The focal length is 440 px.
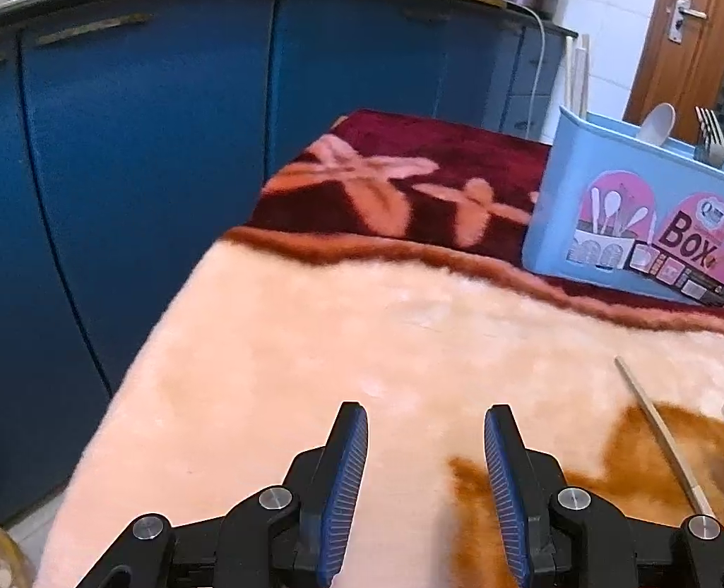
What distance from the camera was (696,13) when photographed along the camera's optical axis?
0.85 metres

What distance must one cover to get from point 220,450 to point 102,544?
65 millimetres

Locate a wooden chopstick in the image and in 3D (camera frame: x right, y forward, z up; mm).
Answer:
(665, 440), at (142, 162, -71)

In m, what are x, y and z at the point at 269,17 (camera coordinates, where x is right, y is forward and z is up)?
(-0.156, 0.556, 0.415)

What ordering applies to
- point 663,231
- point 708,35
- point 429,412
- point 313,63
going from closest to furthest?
point 429,412, point 663,231, point 313,63, point 708,35

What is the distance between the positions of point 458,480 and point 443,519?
0.060 feet

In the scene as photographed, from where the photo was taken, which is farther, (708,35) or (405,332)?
(708,35)

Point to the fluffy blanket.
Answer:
(369, 341)

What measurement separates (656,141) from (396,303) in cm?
21.3

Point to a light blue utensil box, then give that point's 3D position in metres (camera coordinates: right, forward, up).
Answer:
[622,172], at (0.155, 0.222, 0.075)

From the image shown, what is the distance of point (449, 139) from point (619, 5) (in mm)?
1298

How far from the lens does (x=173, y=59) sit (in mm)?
493

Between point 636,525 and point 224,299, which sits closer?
point 636,525

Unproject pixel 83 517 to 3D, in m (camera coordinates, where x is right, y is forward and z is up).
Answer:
(-0.112, 0.128, -0.083)

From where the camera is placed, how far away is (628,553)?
5.4 cm

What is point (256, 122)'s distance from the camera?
2.149ft

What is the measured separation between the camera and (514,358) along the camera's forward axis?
0.21 m

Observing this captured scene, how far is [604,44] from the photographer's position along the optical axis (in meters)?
1.20

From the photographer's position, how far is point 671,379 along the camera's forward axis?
19.6 centimetres

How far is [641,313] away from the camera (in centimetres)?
24.3
